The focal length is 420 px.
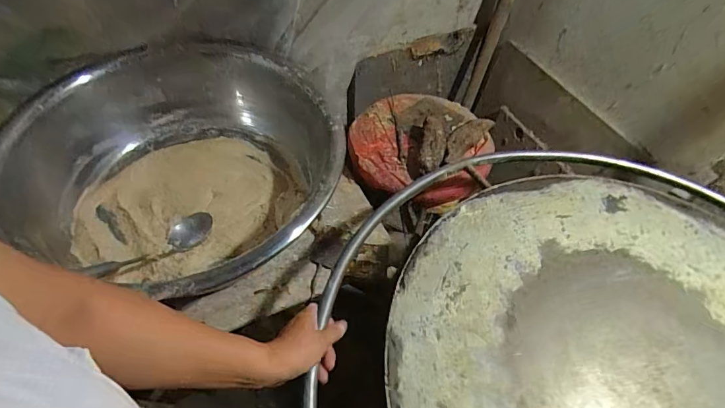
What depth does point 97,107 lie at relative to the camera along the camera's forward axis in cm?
91.8

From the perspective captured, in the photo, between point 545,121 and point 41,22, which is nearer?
point 41,22

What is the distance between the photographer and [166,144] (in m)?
0.996

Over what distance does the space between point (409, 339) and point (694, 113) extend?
798mm

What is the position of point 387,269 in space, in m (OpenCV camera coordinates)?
(0.049, 0.129, 0.818)

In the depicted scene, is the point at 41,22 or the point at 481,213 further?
the point at 41,22

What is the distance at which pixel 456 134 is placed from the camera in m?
0.919

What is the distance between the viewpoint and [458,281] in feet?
1.868

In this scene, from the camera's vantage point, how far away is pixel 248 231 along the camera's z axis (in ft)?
2.680

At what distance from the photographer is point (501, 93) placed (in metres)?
1.278

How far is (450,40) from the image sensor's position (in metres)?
1.221

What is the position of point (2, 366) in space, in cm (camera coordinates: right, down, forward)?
(-17.5, 7.9, 20.1)

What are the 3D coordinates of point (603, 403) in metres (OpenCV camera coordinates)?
(0.274, 0.227, 0.479)

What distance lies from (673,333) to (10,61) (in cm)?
121.7

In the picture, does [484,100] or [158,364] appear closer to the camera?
[158,364]

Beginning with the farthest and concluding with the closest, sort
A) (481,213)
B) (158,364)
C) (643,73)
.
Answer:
(643,73) → (481,213) → (158,364)

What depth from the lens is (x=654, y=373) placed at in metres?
0.504

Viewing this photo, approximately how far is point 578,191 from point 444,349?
1.199 feet

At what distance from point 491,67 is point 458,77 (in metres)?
0.105

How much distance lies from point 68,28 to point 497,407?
99.4 centimetres

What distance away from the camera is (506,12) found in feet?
3.664

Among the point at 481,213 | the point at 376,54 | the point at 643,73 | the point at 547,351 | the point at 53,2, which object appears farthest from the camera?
the point at 376,54

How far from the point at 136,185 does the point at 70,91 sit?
0.758ft
